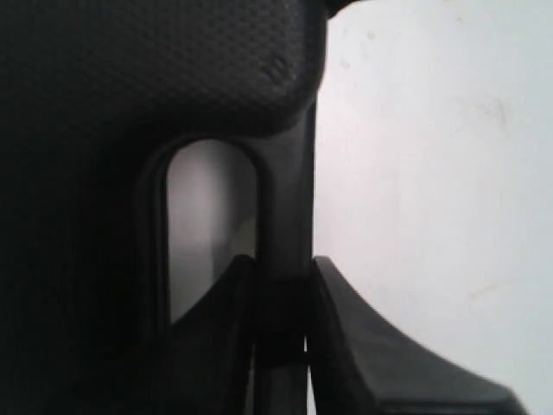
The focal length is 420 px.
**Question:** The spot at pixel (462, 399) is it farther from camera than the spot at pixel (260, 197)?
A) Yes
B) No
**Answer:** B)

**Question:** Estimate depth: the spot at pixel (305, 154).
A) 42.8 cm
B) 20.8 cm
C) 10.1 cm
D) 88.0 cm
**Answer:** C)

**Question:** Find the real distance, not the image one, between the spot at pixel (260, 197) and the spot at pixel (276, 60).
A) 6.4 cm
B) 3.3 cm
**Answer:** B)

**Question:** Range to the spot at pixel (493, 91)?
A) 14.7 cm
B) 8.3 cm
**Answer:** A)

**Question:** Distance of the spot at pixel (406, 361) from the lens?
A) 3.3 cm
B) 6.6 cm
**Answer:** B)

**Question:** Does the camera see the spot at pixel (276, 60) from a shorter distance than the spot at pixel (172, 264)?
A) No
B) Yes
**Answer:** B)

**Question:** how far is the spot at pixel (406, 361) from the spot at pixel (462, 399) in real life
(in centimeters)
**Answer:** 1.3 cm

